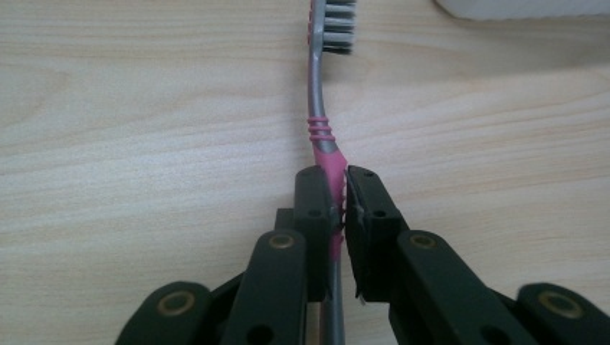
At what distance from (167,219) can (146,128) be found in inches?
1.45

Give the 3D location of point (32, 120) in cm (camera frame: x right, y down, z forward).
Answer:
(-10.3, -2.0, 11.7)

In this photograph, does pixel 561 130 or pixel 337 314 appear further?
pixel 561 130

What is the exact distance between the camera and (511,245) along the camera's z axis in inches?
5.55

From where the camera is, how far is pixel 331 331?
89mm

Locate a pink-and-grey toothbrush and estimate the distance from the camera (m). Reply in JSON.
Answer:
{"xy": [321, 108], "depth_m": 0.106}

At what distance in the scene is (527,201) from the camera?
0.15 m

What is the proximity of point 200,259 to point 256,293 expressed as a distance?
0.07 meters

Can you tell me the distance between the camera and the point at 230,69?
132mm

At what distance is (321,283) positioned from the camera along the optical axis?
7.8 centimetres

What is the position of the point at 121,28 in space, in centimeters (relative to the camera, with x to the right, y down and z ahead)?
(-7.6, -6.0, 12.7)

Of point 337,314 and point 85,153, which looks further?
point 85,153

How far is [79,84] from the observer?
12.2 centimetres

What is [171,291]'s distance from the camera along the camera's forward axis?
2.33 inches

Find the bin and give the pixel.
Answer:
(518, 6)

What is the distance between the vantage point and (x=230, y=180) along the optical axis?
0.411ft

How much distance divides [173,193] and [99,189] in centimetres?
2.7

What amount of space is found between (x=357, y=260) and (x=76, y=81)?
125mm
